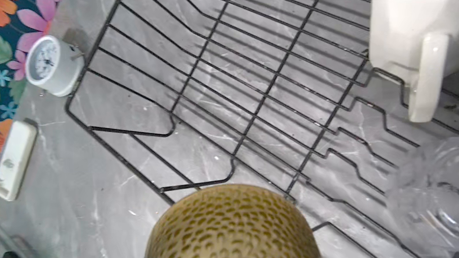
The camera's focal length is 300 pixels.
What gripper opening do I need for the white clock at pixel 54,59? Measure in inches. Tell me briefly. The white clock at pixel 54,59 measures 3.8 inches across.
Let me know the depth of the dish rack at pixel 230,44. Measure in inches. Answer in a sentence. The depth of the dish rack at pixel 230,44 is 15.4 inches.
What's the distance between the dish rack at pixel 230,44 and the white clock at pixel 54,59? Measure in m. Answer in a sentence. The distance of the dish rack at pixel 230,44 from the white clock at pixel 54,59 is about 0.305 metres.
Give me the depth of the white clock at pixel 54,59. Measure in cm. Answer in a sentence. The distance from the camera to the white clock at pixel 54,59 is 48.4 centimetres.
